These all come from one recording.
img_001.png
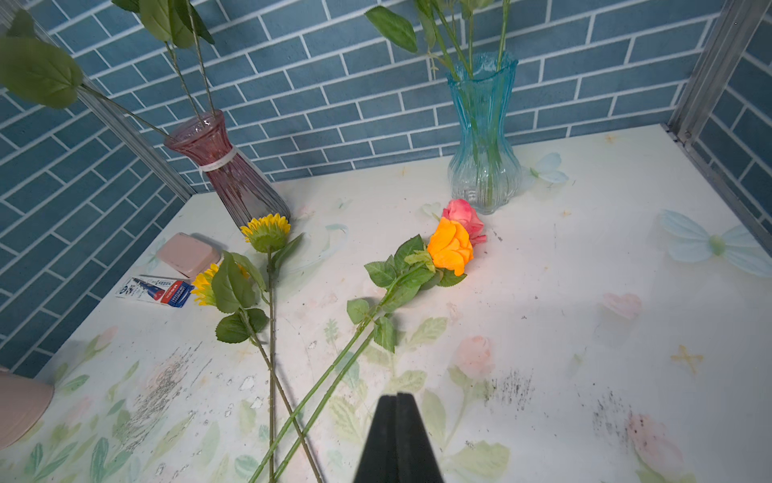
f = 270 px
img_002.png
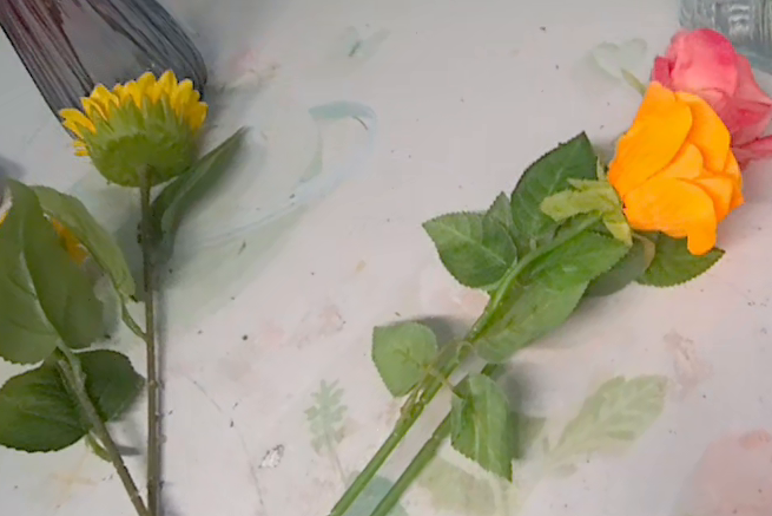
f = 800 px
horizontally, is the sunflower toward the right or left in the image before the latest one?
left

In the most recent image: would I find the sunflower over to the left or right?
left

